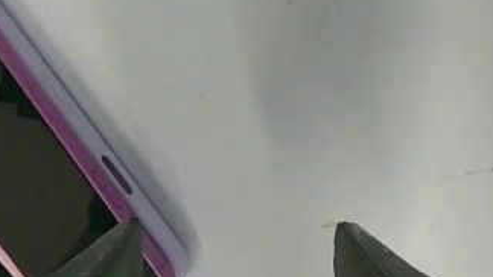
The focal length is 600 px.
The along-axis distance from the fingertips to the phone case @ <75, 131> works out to 8.1 cm.
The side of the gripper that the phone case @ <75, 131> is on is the left.
